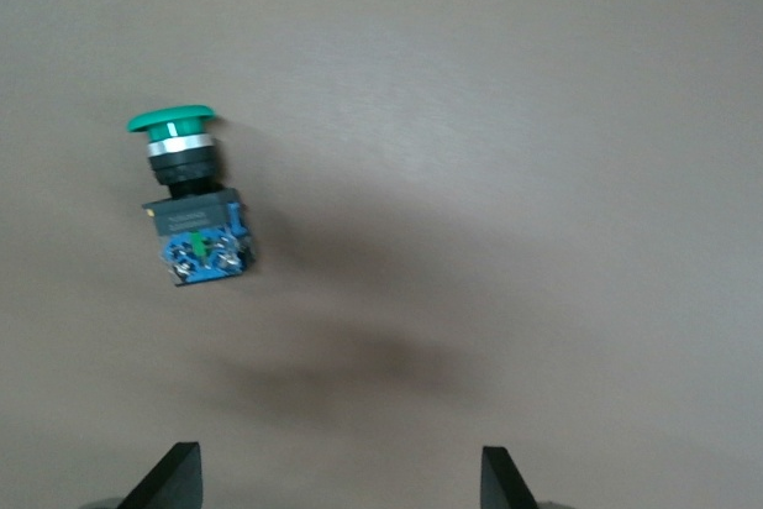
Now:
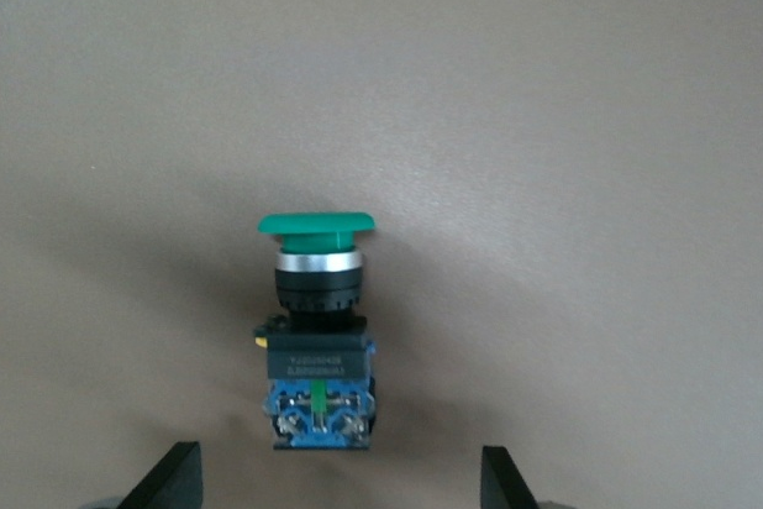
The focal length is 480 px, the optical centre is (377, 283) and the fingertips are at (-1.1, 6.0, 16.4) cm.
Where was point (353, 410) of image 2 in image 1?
[224, 249]
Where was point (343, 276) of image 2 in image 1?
[195, 152]
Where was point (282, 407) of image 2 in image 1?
[174, 256]
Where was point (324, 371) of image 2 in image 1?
[195, 223]
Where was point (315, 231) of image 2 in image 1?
[165, 120]
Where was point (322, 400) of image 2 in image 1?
[201, 246]
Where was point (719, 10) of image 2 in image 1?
out of view
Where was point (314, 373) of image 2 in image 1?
[188, 226]
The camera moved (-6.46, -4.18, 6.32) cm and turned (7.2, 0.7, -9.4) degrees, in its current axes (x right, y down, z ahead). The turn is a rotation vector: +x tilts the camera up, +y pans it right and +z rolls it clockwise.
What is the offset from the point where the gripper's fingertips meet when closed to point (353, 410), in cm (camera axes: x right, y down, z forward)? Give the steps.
In image 1: (224, 249)
Lens distortion: small
Corrected for the turn = (224, 249) rotated by (-7.2, -0.7, 9.4) degrees = (221, 284)
Shift in x = 221 - 353 = -132 px
Pixels from centre = 221 - 377 = -156 px
Depth = (focal length × move right - pixels from centre × move ahead) / shift = (480 × (-6.46) - (-156) × 6.32) / (-132) = (-3100.8 - (-985.92)) / (-132) = -2114.88 / (-132) = 16.0 cm
Right of the camera = (x - centre x) × depth / focal length = (353 - 377) × 16.0 / 480 = -0.8 cm
Down from the camera = (y - centre y) × depth / focal length = (410 - 283) × 16.0 / 480 = 4.2 cm
From the fingertips = (right, down, depth) - fingertips = (-0.8, 4.2, 16.0) - (-1.1, 6.0, 16.4) = (0.3, -1.8, -0.4) cm
Is that point where the fingertips would close? maybe
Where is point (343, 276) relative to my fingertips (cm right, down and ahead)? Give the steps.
In image 1: (195, 152)
Lens distortion: small
Corrected for the turn = (195, 152) rotated by (-7.2, -0.7, 9.4) degrees = (212, 187)
Shift in x = 212 - 343 = -131 px
Pixels from centre = 212 - 377 = -165 px
Depth = (focal length × move right - pixels from centre × move ahead) / shift = (480 × (-6.46) - (-165) × 6.32) / (-131) = (-3100.8 - (-1042.8)) / (-131) = -2058 / (-131) = 15.7 cm
Right of the camera = (x - centre x) × depth / focal length = (343 - 377) × 15.7 / 480 = -1.1 cm
Down from the camera = (y - centre y) × depth / focal length = (276 - 283) × 15.7 / 480 = -0.2 cm
From the fingertips = (right, down, depth) - fingertips = (-1.1, -0.2, 15.7) - (-1.1, 6.0, 16.4) = (0.0, -6.2, -0.7) cm
Is that point where the fingertips would close? no
